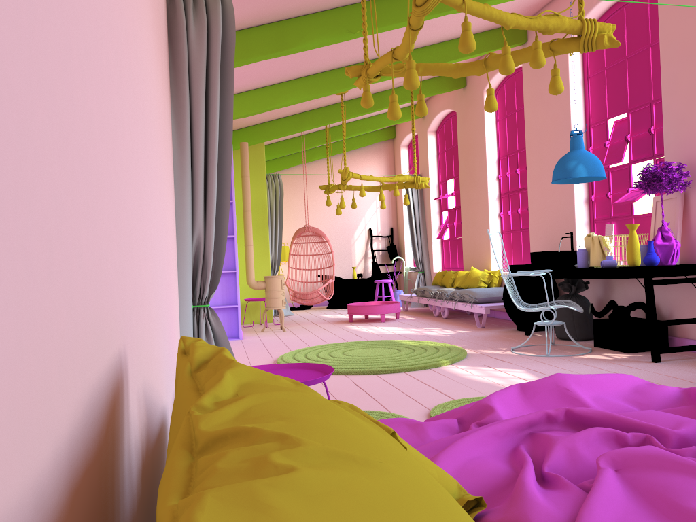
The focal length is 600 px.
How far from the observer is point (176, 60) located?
3.57 metres

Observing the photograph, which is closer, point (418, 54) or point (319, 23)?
point (319, 23)

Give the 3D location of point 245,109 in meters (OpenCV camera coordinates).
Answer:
(-1.24, -1.93, 7.34)

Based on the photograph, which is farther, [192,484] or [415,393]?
[415,393]

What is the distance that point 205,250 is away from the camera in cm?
356

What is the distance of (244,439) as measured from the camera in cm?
74

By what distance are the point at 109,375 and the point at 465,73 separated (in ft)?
13.2

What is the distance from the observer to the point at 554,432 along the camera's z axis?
188cm

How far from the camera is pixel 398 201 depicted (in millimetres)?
14099

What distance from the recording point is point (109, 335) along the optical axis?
3.81ft

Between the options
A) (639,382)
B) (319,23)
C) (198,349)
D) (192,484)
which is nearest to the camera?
(192,484)

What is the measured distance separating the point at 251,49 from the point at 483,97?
5.22 metres

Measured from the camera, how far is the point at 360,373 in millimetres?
5182

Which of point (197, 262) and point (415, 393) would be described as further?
point (415, 393)

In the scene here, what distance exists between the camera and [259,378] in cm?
103

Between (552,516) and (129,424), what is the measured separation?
0.95 meters

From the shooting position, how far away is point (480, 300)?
8383 mm

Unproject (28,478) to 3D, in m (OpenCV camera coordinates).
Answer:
(-0.34, 0.22, 0.64)

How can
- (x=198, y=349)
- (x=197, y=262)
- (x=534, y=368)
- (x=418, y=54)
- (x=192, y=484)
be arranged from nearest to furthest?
(x=192, y=484) → (x=198, y=349) → (x=197, y=262) → (x=534, y=368) → (x=418, y=54)

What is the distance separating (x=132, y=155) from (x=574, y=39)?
10.9 ft

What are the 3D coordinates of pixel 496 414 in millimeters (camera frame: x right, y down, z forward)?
(512, 504, 2076)

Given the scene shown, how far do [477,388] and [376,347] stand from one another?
210cm

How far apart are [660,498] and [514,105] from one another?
8.38 m
